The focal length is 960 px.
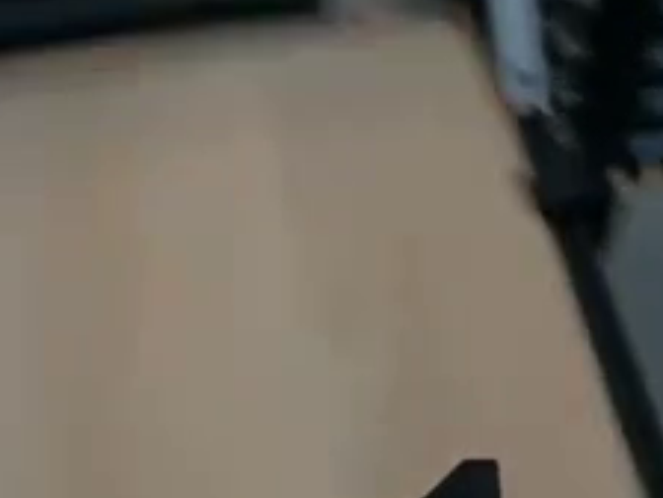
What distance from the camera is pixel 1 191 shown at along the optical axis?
1.182 feet

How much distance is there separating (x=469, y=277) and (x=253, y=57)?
5.25 inches

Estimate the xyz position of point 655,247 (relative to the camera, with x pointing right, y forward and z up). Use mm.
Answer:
(498, 1422, 5)

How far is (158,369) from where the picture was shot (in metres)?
0.307

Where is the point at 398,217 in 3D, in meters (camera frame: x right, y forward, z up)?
(0.024, 0.330, 0.010)

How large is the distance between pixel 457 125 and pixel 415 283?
71 millimetres

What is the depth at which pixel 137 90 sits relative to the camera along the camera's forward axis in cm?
38.4

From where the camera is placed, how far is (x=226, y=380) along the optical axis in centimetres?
30.1

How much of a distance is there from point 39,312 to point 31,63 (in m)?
0.335

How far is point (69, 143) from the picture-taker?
371 mm

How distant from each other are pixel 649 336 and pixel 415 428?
1135mm

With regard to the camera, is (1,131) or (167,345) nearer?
(167,345)

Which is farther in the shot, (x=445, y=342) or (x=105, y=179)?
(x=105, y=179)

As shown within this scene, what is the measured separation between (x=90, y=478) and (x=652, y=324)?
1.182m

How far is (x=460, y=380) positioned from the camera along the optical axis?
11.34 inches

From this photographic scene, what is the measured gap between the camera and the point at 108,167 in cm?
36.2

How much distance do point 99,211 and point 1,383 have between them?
0.069 meters

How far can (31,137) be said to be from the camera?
14.74 inches

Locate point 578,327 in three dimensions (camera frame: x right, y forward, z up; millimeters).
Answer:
(78, 294, -24)

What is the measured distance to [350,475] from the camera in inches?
10.85
